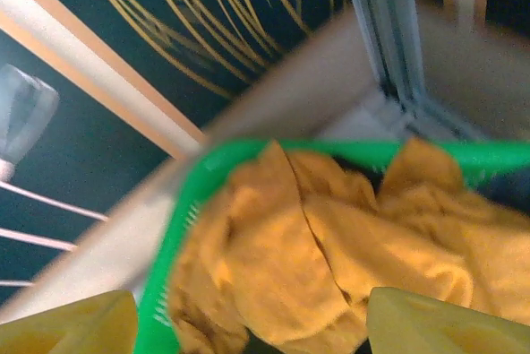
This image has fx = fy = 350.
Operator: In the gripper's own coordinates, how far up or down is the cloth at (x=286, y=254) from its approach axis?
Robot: Move 98 mm down.
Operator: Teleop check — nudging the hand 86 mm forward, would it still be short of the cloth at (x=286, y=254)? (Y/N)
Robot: Y
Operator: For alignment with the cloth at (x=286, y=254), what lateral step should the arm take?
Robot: About 30 mm right, I think.
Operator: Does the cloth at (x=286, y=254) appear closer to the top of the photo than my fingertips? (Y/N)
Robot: Y.
